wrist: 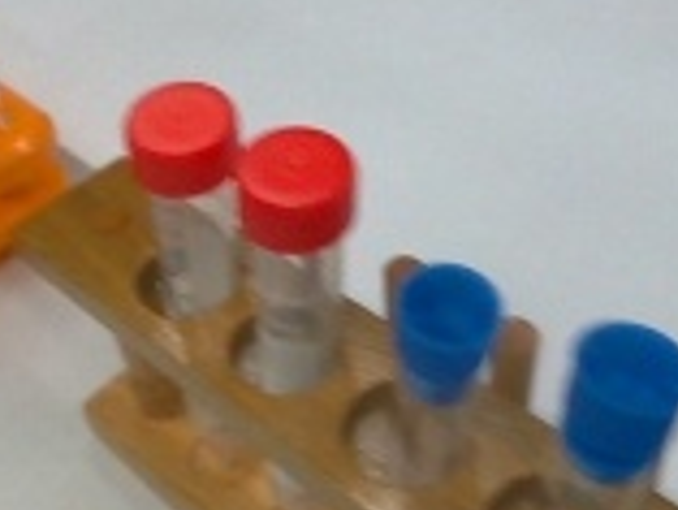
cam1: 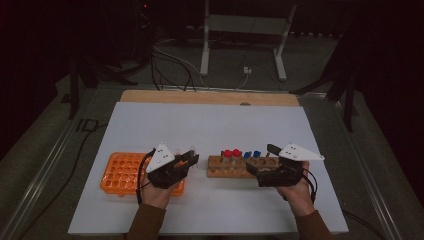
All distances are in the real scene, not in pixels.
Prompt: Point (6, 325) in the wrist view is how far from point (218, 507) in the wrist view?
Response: 11.2cm

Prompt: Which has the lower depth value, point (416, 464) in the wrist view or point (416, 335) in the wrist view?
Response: Point (416, 335) in the wrist view

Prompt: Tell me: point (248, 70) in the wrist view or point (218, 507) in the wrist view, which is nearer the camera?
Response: Point (218, 507) in the wrist view

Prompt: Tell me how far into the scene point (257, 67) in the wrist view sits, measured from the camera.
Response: 40.4cm

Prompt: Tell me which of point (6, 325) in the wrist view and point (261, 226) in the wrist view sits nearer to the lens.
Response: Point (261, 226) in the wrist view

